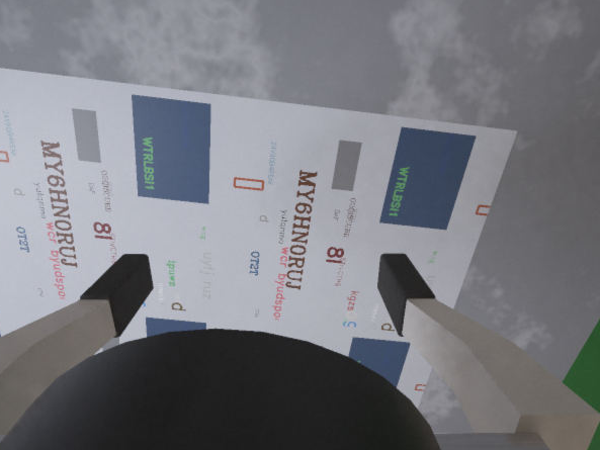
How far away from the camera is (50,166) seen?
17.9 centimetres

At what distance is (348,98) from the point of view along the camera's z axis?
169 mm

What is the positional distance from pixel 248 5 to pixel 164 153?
80 mm

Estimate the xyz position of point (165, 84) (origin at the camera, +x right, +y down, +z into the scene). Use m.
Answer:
(-0.065, -0.068, 0.165)

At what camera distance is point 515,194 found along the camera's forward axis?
190 mm

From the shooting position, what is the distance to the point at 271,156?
7.05 inches

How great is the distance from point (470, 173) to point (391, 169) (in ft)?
0.139

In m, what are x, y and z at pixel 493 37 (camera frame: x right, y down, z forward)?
(0.088, -0.085, 0.160)

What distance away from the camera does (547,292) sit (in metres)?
0.215

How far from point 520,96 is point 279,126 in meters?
0.118

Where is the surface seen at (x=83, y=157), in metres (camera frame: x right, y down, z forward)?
(-0.113, -0.035, 0.178)

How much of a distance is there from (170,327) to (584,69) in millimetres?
263

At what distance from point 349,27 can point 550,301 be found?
200 mm

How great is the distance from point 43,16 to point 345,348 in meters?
0.240

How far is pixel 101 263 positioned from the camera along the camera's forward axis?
202 mm

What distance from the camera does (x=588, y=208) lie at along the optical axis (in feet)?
0.635

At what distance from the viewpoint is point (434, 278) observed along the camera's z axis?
21.0cm

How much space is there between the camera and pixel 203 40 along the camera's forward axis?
158 mm
